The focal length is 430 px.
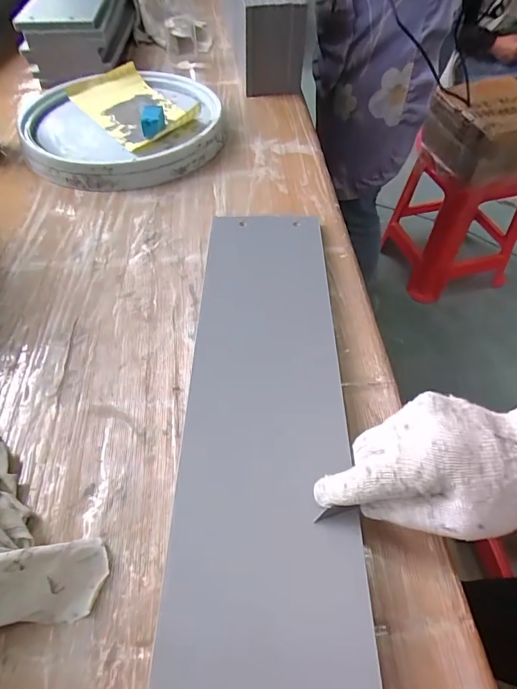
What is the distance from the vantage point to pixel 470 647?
265 mm

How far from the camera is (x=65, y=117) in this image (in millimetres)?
670

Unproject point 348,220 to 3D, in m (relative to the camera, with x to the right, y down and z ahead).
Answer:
(0.250, -0.344, 1.183)

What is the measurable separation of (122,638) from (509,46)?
2.232 metres

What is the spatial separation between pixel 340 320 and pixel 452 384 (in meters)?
1.608

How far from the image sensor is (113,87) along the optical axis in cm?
73.3

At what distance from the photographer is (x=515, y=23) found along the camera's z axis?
1.893m

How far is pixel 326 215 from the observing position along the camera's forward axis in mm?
538

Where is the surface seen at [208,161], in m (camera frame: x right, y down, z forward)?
(-0.073, -0.271, 0.629)

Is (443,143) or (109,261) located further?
(443,143)

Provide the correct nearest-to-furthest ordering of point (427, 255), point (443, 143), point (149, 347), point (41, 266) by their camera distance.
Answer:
1. point (149, 347)
2. point (41, 266)
3. point (443, 143)
4. point (427, 255)

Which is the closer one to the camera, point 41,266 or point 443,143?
point 41,266

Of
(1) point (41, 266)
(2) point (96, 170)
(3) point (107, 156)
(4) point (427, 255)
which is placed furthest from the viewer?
(4) point (427, 255)

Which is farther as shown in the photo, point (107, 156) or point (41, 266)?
point (107, 156)

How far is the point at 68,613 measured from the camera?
0.908 ft

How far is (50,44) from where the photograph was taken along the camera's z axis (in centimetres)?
74.5

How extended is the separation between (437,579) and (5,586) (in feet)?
0.908

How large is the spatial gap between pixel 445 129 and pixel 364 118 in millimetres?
504

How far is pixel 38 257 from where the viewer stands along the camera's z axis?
0.492 meters

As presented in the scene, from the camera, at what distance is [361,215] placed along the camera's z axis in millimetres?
1170

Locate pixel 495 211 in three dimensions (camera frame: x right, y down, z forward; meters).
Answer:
(0.966, -0.542, 1.737)

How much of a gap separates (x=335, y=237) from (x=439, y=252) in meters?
1.140

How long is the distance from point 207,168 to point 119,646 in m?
0.565
